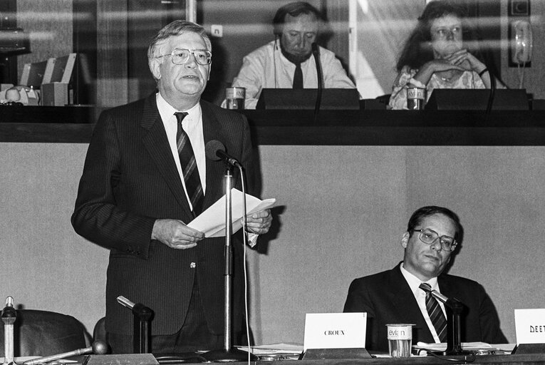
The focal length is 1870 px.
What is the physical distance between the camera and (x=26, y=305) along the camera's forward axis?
279 inches

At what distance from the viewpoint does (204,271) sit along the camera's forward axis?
4.86 metres

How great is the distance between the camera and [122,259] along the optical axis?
487 cm

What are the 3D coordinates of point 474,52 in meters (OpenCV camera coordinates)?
(1.05, -0.67, 9.70)

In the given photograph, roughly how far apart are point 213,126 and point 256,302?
2.31 meters

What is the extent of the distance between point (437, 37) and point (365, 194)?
2.06 meters

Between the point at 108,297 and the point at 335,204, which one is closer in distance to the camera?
the point at 108,297

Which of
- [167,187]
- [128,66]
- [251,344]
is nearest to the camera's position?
[167,187]

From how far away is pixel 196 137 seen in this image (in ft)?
16.8

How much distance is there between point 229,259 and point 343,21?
773cm

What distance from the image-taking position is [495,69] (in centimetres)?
996

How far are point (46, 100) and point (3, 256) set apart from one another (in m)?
1.49

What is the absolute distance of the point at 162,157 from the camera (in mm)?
5000

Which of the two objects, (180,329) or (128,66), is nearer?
(180,329)

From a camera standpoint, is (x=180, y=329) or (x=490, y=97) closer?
(x=180, y=329)

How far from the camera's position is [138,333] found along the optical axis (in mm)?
4426

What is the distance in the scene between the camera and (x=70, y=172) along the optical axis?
728 centimetres

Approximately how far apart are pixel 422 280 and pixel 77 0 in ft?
12.2

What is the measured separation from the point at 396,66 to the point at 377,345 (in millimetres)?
5492

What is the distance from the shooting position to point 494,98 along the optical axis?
7.69 m

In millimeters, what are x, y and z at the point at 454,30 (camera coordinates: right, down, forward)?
(929, -775, 9531)

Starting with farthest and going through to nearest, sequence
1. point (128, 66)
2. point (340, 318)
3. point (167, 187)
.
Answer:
point (128, 66) > point (167, 187) > point (340, 318)

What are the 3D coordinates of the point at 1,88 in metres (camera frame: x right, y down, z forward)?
(-1.28, -0.44, 8.86)
